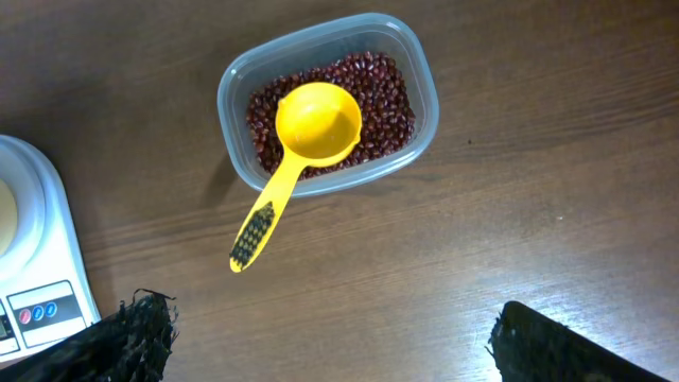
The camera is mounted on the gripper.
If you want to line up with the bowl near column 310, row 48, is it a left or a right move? left
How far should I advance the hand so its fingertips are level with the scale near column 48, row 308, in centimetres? approximately 17.9 cm
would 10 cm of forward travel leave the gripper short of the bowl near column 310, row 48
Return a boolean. true
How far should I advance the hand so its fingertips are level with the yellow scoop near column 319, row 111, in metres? approximately 0.203 m
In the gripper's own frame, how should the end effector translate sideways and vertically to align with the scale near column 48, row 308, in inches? 11.0 in to the left, 6.7 in down
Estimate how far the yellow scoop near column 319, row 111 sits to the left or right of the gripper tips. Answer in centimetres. 1.5 cm to the left
